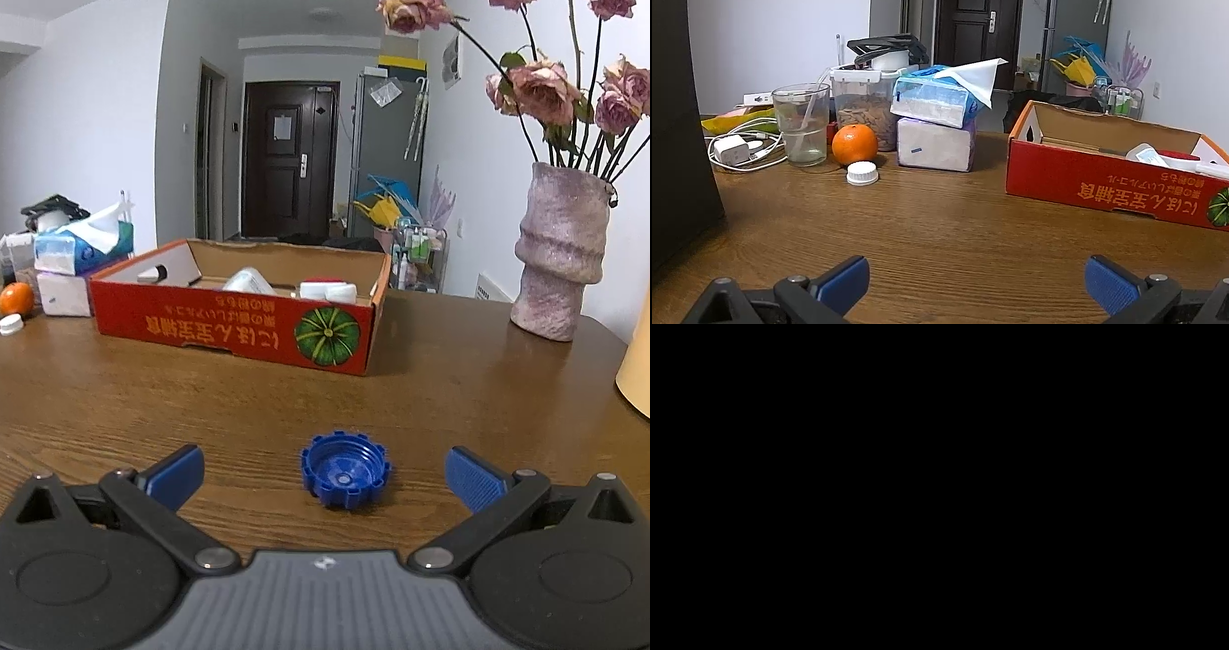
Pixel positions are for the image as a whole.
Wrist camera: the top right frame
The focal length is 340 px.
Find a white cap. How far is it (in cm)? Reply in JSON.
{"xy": [863, 173], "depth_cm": 40.4}
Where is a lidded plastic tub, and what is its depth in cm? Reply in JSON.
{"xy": [864, 109], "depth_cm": 48.3}
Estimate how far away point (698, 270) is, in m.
0.228
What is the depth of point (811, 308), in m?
0.075
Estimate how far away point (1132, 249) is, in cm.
32.2
